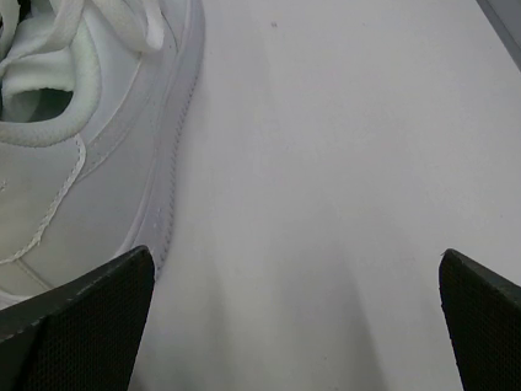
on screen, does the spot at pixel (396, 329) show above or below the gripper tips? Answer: below
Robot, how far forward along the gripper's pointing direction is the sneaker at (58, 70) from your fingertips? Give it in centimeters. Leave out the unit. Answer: 7.9
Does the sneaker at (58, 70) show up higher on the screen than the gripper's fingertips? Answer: yes
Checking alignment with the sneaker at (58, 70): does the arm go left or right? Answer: left
